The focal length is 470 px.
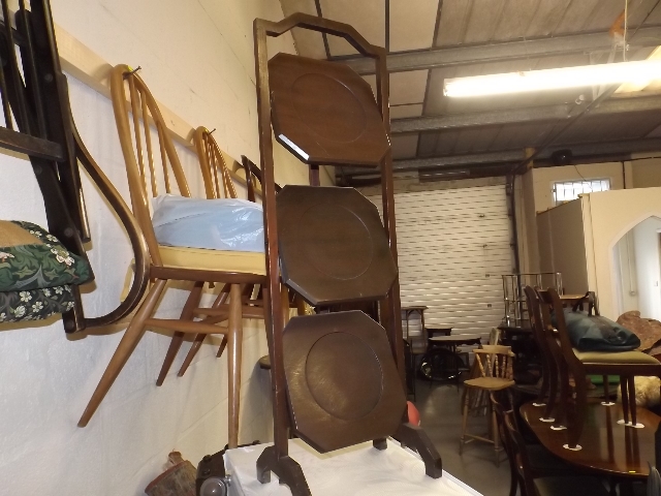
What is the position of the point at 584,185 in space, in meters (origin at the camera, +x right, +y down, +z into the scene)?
(4.29, -1.06, 7.98)

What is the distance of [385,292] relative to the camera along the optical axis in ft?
3.75

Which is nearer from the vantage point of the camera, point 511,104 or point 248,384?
point 248,384

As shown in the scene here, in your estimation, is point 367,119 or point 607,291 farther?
point 607,291

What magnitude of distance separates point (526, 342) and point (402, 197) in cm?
357

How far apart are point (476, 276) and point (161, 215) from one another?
7.83 m

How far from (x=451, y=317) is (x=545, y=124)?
352 cm

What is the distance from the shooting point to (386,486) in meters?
1.06

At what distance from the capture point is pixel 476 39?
14.1 ft

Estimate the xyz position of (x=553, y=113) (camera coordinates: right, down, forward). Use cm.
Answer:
(276, -167, 585)

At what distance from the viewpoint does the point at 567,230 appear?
643 cm

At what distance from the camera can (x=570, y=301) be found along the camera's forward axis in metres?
5.41

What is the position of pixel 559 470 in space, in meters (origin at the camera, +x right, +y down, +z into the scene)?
(1.26, 1.23, 2.60)

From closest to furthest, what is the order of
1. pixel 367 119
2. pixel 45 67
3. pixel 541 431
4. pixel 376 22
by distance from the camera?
pixel 45 67, pixel 367 119, pixel 541 431, pixel 376 22

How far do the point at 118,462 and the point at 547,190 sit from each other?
8.00m

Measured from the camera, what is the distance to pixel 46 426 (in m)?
1.02

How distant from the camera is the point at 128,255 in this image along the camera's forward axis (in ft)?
4.56

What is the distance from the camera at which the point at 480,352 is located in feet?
16.4

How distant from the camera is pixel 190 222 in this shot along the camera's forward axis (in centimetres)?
119

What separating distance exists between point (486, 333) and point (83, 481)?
8021 mm

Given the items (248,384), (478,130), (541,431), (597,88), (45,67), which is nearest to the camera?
(45,67)

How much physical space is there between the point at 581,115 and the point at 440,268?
11.9ft
